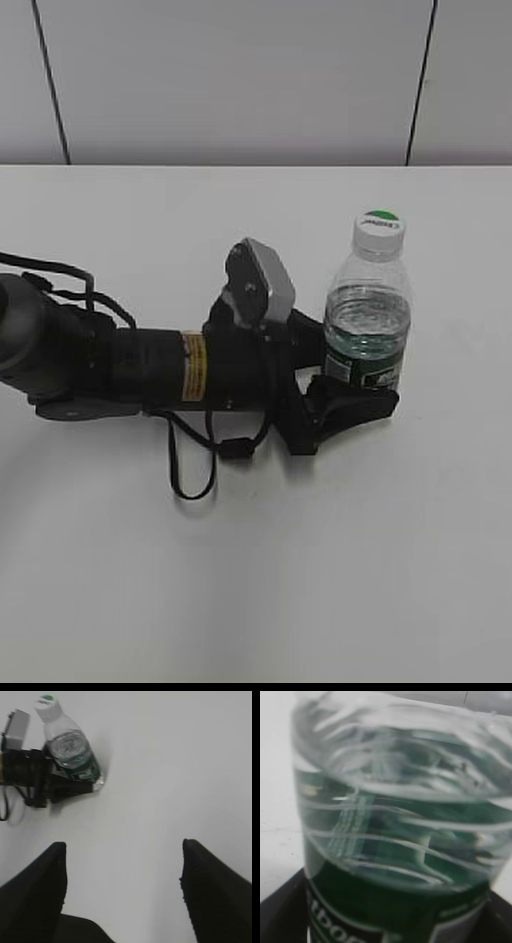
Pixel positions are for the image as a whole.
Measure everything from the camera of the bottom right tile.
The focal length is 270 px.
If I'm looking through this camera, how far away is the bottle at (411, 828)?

20.3 cm

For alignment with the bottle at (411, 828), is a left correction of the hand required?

no

